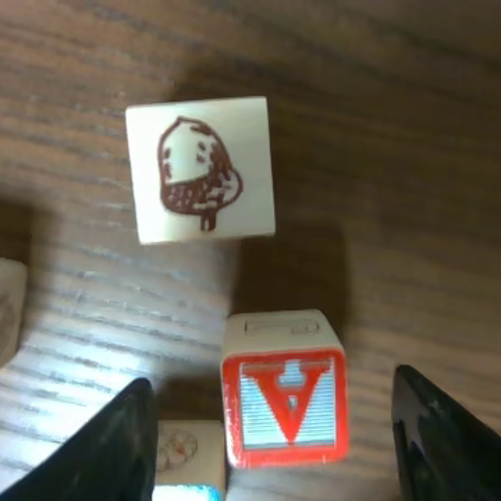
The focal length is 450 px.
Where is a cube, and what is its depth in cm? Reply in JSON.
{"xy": [283, 350], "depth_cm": 10.5}
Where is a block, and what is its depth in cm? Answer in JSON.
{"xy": [199, 139], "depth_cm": 9.5}
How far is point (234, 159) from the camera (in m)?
0.095
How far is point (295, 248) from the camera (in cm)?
13.1
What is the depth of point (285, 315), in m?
0.130
